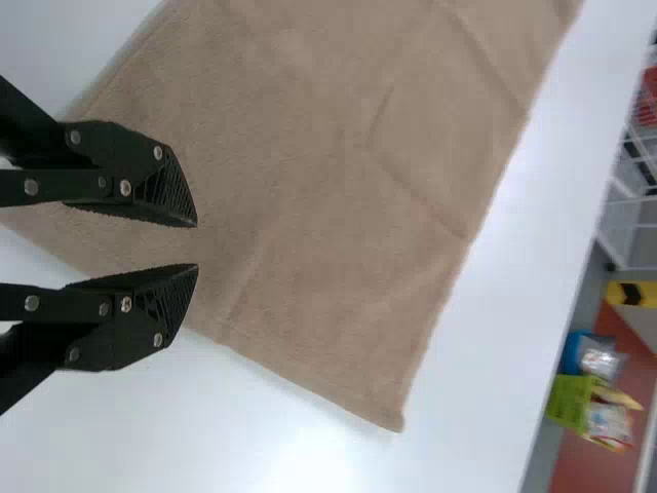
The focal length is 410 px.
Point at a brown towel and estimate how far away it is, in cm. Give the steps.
Position in the image: (341, 133)
Endpoints: (118, 61), (484, 214)
Span in pixels = sqrt((484 - 118)**2 + (214 - 61)**2) = 397 px
Actual span ~ 34.5 cm
Depth = focal length * actual span / span in pixels = 410 * 34.5 / 397 = 35.6 cm
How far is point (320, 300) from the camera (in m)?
0.318
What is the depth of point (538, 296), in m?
0.473
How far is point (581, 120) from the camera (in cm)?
54.0
